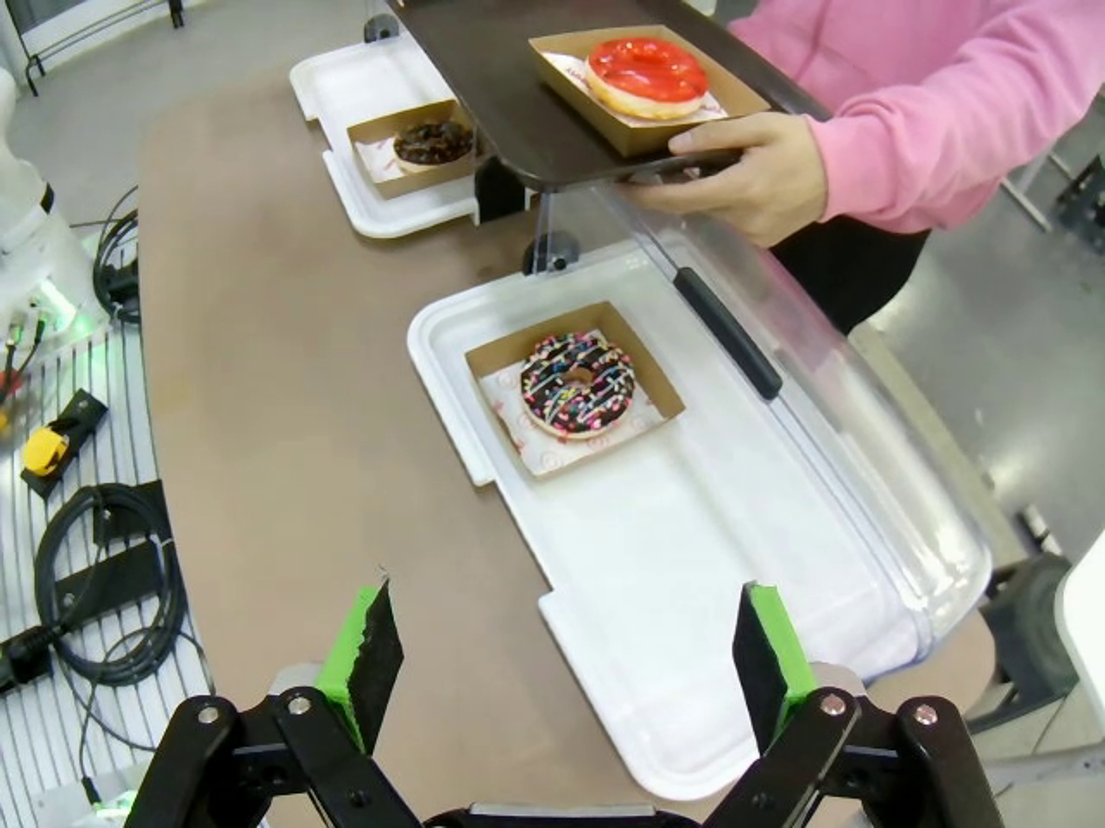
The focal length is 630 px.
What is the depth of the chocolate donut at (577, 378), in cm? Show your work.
Real size: about 9.2 cm
Edges: (520, 385), (634, 385)
Size in the image = 634 - 520 = 114 px
Distance = focal length * real size / size in the image = 630 * 9.2 / 114 = 50.8 cm
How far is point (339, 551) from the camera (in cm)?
46.3
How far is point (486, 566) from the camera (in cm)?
46.5
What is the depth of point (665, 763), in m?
0.389
